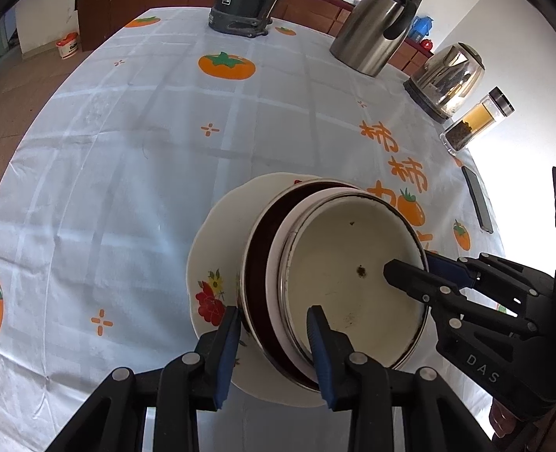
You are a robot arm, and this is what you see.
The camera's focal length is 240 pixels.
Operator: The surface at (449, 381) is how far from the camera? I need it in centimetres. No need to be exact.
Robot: 22 centimetres.
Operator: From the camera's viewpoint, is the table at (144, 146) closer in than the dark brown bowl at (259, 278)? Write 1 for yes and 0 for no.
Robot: 0
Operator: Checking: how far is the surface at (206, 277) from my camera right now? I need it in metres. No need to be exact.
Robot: 0.15 metres.
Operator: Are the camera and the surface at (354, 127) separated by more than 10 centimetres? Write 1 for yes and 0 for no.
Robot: 1
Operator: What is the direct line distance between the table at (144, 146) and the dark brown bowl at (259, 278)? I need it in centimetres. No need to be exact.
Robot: 20 centimetres.
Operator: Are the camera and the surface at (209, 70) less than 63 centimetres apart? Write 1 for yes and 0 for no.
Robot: 1
